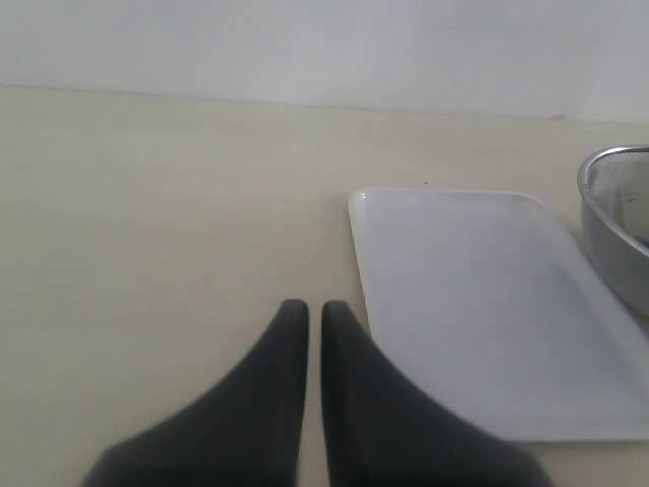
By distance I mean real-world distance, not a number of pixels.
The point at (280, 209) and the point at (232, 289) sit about 4.5 inches from each other.
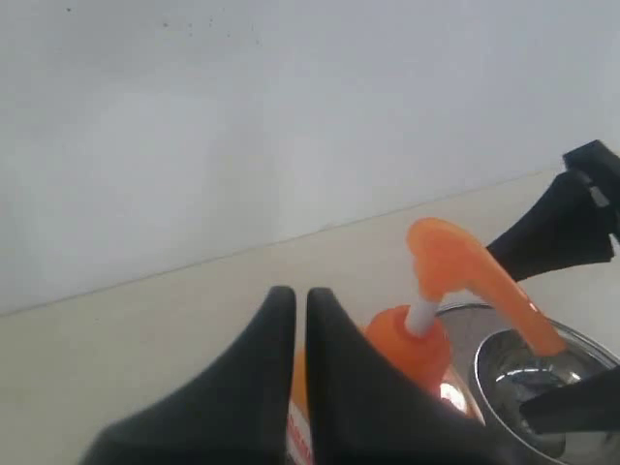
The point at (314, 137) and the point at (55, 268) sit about 12.0 inches from each other.
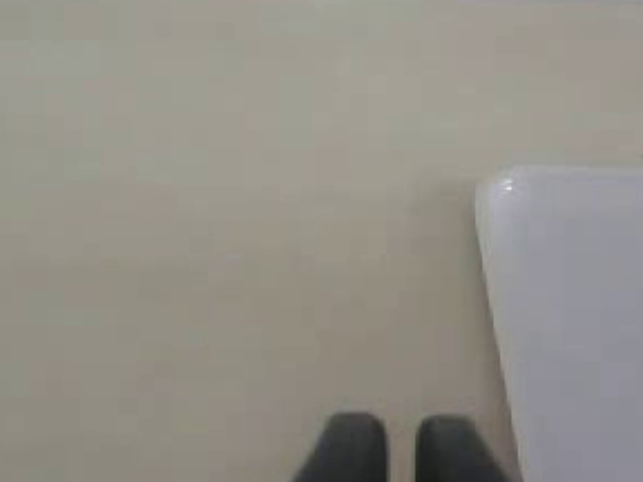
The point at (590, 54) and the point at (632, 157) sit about 4.4 inches from each other.
